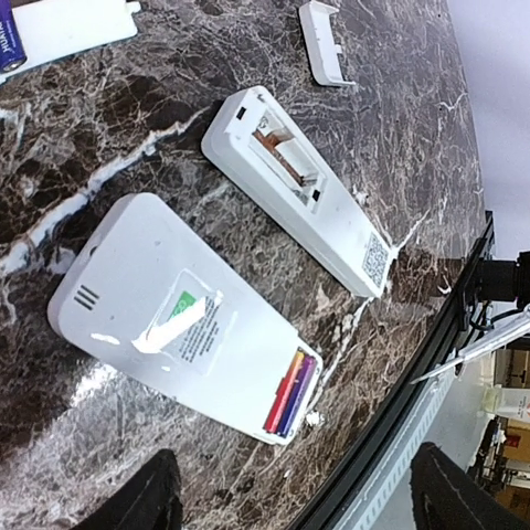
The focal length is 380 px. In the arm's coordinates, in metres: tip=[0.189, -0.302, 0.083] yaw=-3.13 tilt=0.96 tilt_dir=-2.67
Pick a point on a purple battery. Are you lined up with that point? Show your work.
Purple battery: at (2, 16)
Spot straight below the gripper: (155, 401)
Error right in the picture: about -0.064 m
Error up in the picture: about 0.132 m
Picture right, in the arm's axes = (cos(yaw), sin(yaw)) = (cos(-3.13), sin(-3.13)) = (-1.000, -0.012)
Picture up, in the arm's axes = (-sin(yaw), cos(yaw)) = (0.012, -1.000)
Move = error right * picture right + error up * picture up = -0.064 * (-1.000, -0.012) + 0.132 * (0.012, -1.000) = (0.066, -0.131) m
New position = tip + move = (0.189, -0.302) + (0.066, -0.131) = (0.255, -0.433) m
Length of the move = sqrt(0.066^2 + (-0.131)^2) = 0.147 m
Lined up (within 0.02 m)? 0.147 >= 0.02, so no
